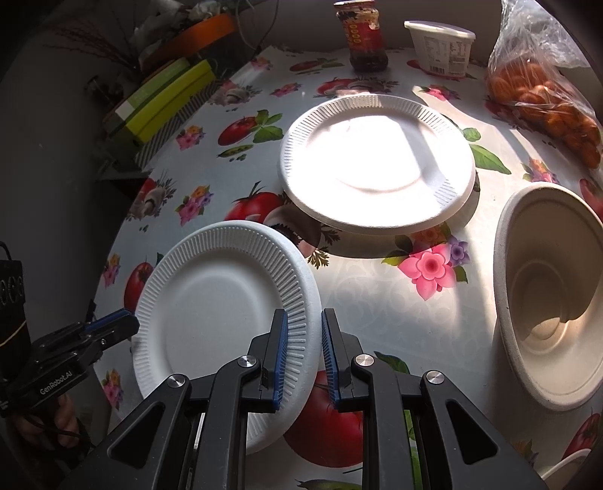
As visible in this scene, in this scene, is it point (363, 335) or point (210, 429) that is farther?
point (363, 335)

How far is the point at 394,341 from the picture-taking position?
12.4cm

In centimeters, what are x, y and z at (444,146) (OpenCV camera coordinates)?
(12.9, -9.9, 16.1)

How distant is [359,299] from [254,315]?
0.069 m

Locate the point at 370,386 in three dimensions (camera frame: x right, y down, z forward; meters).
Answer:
(0.024, 0.045, 0.068)

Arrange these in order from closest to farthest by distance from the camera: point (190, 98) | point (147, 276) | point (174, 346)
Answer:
point (174, 346) < point (147, 276) < point (190, 98)

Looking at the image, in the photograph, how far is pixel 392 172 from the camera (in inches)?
6.87

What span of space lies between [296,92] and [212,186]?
0.209m

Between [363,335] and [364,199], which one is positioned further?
[364,199]

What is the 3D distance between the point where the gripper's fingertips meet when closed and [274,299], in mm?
23

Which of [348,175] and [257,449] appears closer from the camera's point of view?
[257,449]

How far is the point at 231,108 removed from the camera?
0.347 meters

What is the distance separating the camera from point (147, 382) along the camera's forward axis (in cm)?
14.2

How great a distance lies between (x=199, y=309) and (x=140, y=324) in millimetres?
69

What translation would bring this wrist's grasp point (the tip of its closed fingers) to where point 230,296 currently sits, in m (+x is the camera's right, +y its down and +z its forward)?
(-0.052, -0.007, 0.031)

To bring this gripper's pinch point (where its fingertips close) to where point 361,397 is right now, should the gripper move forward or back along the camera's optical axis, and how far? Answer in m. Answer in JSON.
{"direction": "back", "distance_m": 0.063}

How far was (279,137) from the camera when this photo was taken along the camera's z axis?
25.0 cm

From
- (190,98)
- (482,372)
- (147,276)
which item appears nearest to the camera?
(482,372)

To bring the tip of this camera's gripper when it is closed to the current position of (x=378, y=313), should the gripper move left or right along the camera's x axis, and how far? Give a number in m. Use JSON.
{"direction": "right", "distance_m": 0.046}

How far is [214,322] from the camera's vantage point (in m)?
0.157

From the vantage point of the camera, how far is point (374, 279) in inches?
5.68

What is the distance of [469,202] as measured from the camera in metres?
0.142

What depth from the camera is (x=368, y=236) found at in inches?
6.23

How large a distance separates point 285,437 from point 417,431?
0.094 metres

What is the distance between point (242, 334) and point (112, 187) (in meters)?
1.104

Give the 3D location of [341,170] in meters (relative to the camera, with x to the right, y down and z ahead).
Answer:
(0.035, -0.074, 0.189)

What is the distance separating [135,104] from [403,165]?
554mm
